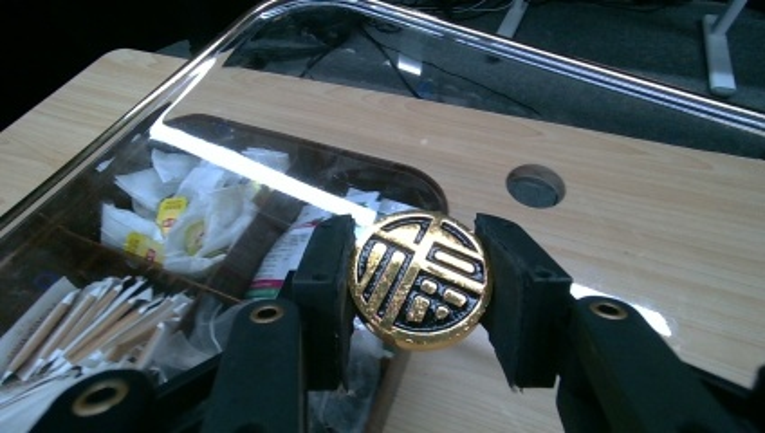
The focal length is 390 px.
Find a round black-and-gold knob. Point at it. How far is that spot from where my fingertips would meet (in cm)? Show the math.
Where the fingertips would meet: pixel (412, 239), depth ~ 11.2 cm
Round black-and-gold knob: pixel (417, 282), depth ~ 8.8 cm
Forward = object depth - fingertip depth = 8.8 - 11.2 = -2.4 cm
Right of the fingertips ~ -0.1 cm
Down from the fingertips ~ 0.8 cm
Total distance = sqrt(forward**2 + right**2 + down**2) = sqrt((-2.4)**2 + (-0.1)**2 + 0.8**2) = 2.5 cm
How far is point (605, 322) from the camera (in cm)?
6.5
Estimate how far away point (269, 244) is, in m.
0.297
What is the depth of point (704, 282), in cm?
27.9
